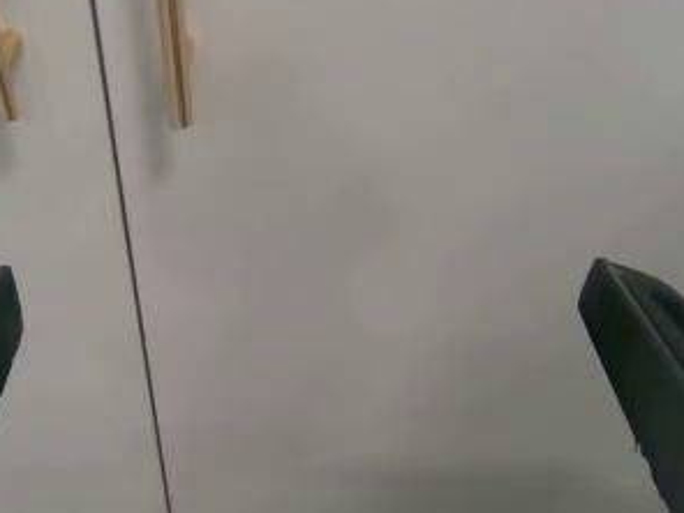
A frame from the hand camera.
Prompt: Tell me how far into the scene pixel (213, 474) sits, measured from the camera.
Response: 57.8 centimeters

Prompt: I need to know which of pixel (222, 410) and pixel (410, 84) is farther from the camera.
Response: Pixel (222, 410)

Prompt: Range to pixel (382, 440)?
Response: 54.8 centimeters

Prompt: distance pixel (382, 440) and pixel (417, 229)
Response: 19.3 centimeters

